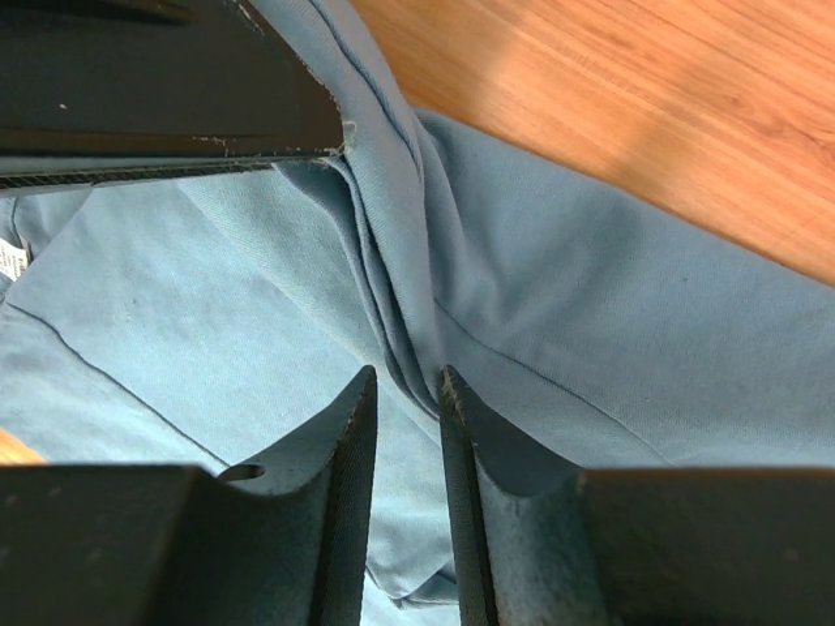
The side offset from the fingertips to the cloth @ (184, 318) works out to 9.4 centimetres to the left.
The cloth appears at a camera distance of 21.1 centimetres.
